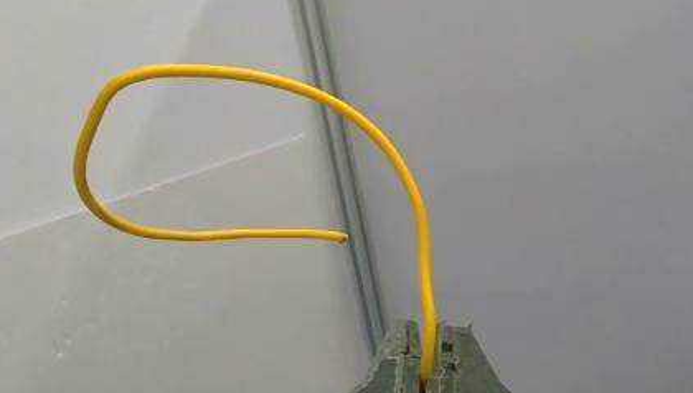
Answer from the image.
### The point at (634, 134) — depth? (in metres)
Approx. 0.792m

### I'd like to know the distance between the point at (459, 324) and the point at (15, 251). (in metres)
Approx. 0.576m

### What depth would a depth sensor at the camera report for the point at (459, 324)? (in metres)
Approx. 1.009m

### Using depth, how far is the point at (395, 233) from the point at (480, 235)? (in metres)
Approx. 0.138m

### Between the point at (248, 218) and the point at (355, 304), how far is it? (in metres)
Approx. 0.250m

